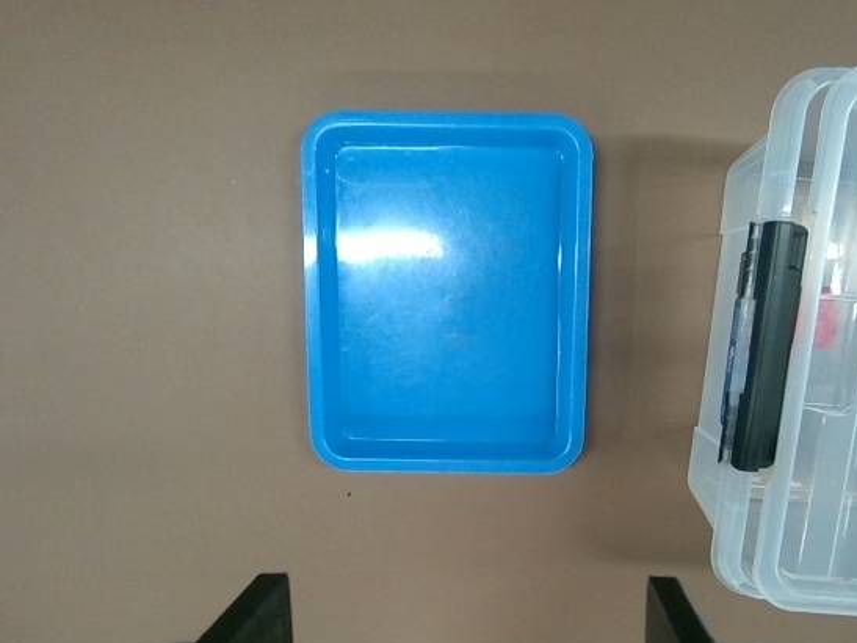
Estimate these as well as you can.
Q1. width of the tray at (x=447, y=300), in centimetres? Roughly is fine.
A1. 26 centimetres

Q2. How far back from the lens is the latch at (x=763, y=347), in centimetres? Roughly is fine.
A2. 43 centimetres

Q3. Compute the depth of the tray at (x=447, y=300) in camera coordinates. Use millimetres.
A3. 592 millimetres

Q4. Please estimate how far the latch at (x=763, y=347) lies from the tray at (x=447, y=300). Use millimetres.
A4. 296 millimetres

